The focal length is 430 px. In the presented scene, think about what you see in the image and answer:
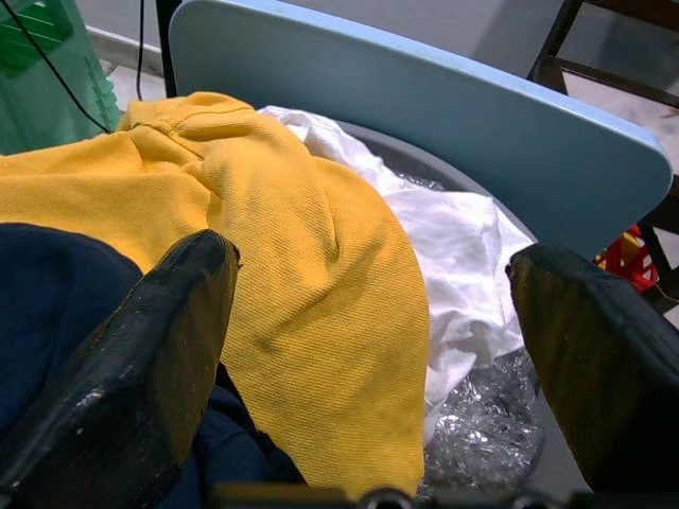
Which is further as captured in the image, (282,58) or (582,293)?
(282,58)

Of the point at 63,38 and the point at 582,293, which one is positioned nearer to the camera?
the point at 582,293

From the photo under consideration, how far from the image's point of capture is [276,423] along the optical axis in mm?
152

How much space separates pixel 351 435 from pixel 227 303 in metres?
0.087

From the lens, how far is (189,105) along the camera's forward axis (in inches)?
8.94

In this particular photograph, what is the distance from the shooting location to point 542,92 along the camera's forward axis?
25.4 centimetres

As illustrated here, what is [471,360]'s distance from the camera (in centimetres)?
20.0

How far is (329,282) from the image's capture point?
0.158 metres

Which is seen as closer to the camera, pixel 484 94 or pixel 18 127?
pixel 484 94

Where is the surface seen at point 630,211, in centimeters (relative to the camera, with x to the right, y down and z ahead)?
(19.3, -2.5, 27.6)

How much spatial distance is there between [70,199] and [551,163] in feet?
0.877

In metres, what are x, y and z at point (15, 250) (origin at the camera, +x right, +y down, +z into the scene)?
(-0.112, 0.001, 0.145)

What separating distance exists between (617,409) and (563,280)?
2.4 centimetres

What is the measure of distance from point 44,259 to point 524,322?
155 millimetres

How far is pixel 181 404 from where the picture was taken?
70 mm

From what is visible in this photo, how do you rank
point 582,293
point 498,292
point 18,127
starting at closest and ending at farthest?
point 582,293, point 498,292, point 18,127

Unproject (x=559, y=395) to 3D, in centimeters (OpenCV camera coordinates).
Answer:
(4.4, 2.9, 8.3)

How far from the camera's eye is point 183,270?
7.6cm

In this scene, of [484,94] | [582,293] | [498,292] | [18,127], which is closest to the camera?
[582,293]

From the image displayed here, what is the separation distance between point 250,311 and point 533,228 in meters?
0.228

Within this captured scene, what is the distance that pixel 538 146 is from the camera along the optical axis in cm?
26.3

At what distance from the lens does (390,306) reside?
6.61 inches

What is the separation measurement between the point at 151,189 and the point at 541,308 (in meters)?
0.161
